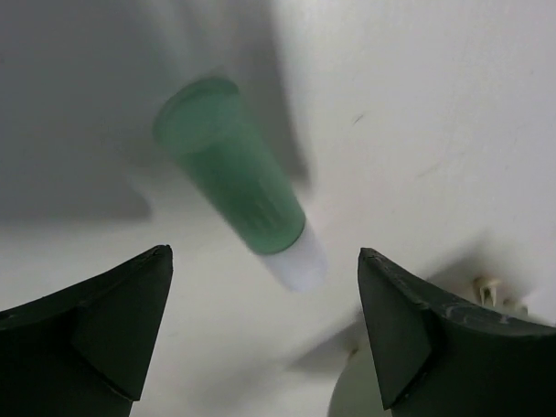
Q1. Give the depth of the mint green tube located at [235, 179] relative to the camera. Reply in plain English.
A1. 13.9 centimetres, roughly.

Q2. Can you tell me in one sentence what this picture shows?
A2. A blurry close-up looks down past two dark gripper fingers at a small green object with a pale end on a light surface, with part of another object at the lower right.

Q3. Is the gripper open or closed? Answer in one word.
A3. Open

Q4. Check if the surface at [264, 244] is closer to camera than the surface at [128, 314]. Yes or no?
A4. No

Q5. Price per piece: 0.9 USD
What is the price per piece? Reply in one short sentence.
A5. The price per piece is 0.9 USD.

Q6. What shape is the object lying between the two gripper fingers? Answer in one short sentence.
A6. It is shaped like a short cylinder with a narrower end.

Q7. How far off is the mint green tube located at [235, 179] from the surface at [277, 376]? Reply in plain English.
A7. The distance is about 29.5 centimetres.

